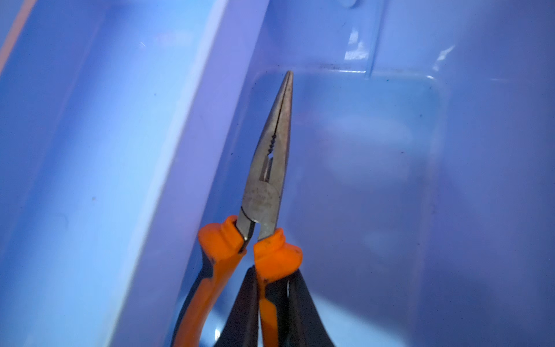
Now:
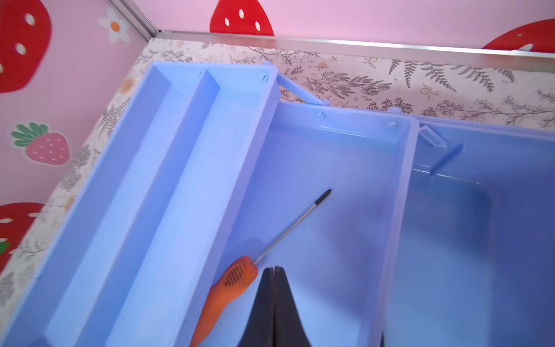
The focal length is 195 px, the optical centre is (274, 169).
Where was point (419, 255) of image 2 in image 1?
[340, 181]
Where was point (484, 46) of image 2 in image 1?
out of view
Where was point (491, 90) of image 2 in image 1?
out of view
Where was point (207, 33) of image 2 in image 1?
out of view
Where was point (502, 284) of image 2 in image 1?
[441, 205]
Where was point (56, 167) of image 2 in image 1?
out of view
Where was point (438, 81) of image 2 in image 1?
out of view
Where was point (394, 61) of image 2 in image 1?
out of view
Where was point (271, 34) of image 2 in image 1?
out of view
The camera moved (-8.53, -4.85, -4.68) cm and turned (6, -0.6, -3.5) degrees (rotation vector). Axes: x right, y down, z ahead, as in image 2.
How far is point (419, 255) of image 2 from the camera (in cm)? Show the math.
In image 1: (340, 181)
Lens distortion: small
Corrected for the turn = (340, 181) rotated by (-6, 0.6, 3.5) degrees = (342, 206)
Shift in x = 342 - 419 = -77 px
Pixels from centre = 342 - 274 = 68 px
Depth = (focal length · move right - pixels from centre · move ahead) / shift = (195 · (-8.53) - 68 · (-4.68)) / (-77) = (-1663.35 - (-318.24)) / (-77) = -1345.11 / (-77) = 17.5 cm
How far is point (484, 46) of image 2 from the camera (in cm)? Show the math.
In image 1: out of view, so can't triangulate
Depth ≈ 22.8 cm
